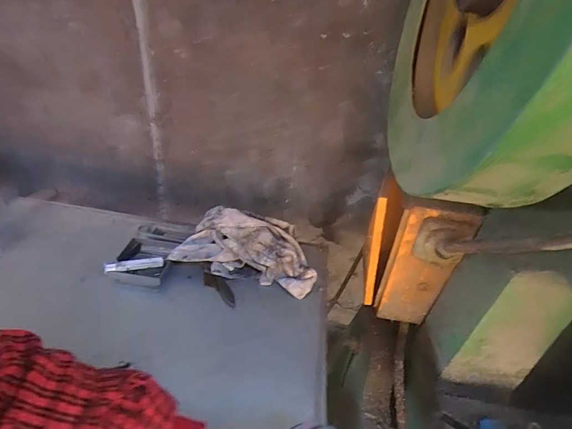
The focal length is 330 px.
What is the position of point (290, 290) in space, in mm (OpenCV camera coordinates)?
(9, 153, 660)

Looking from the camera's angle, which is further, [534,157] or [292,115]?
[292,115]

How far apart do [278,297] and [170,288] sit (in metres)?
0.213

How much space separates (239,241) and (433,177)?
1.333 ft

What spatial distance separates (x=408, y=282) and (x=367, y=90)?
79.0 cm

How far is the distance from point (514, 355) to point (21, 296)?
0.842 meters

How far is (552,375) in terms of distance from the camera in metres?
0.674

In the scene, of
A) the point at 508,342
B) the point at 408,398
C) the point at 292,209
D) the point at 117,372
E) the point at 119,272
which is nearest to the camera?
the point at 117,372

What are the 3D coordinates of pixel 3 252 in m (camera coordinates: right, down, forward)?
(-0.569, 0.076, 0.660)

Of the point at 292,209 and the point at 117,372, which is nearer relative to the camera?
the point at 117,372

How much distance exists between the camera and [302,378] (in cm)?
50.8

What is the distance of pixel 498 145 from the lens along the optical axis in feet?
0.925

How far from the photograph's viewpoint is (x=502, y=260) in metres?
0.471

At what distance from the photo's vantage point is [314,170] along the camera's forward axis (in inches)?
53.53

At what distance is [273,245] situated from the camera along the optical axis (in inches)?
26.51

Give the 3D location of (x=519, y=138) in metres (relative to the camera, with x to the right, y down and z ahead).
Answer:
(0.193, -0.063, 0.272)

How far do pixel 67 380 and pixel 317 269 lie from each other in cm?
52.4

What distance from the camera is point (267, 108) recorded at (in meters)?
1.281

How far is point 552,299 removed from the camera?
45.5 centimetres

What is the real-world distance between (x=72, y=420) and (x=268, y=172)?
118.9 cm

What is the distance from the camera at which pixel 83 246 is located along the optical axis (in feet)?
2.303

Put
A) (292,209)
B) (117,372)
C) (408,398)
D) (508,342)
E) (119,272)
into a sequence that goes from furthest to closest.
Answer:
(292,209), (408,398), (119,272), (508,342), (117,372)

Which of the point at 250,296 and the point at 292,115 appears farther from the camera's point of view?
the point at 292,115
